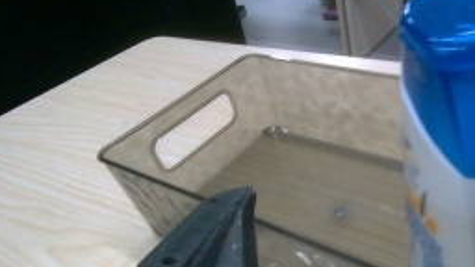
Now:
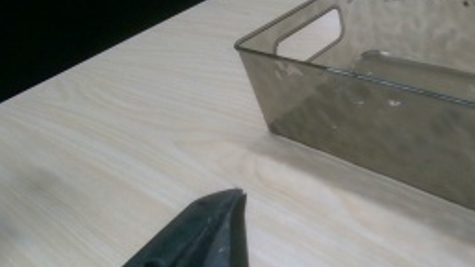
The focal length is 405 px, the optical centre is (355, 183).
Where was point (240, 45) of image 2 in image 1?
[104, 155]
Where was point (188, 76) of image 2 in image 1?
[75, 159]
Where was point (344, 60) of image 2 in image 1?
[238, 143]
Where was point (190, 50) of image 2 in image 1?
[82, 125]
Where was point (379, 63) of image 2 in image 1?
[279, 141]
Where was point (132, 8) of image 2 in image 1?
[39, 55]
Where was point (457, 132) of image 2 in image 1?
out of view
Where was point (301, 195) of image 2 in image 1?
out of view
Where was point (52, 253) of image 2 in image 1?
out of view
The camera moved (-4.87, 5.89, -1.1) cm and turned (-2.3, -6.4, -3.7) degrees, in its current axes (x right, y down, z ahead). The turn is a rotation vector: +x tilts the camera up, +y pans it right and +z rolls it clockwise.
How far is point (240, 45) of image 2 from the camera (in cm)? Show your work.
Match in image 1: (104, 155)
Lens distortion: small
With the camera's turn undone = (104, 155) rotated by (2.3, 6.4, 3.7) degrees = (165, 127)
Parallax in y = 127 - 45 = 82 px
Pixels from centre = 127 - 183 = -56 px
Depth = (focal length * move down - pixels from centre * move ahead) / parallax = (405 * 5.89 - (-56) * (-1.1)) / 82 = (2385.45 - 61.6) / 82 = 2323.85 / 82 = 28.3 cm
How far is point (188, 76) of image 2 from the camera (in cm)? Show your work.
Match in image 1: (75, 159)
Lens distortion: small
With the camera's turn undone = (75, 159) rotated by (2.3, 6.4, 3.7) degrees = (139, 129)
Parallax in y = 129 - 76 = 53 px
Pixels from centre = 129 - 183 = -54 px
Depth = (focal length * move down - pixels from centre * move ahead) / parallax = (405 * 5.89 - (-54) * (-1.1)) / 53 = (2385.45 - 59.4) / 53 = 2326.05 / 53 = 43.9 cm
